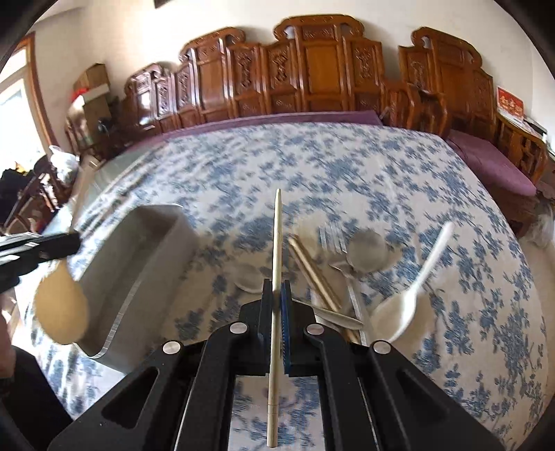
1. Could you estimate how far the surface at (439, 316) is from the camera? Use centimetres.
15.2 cm
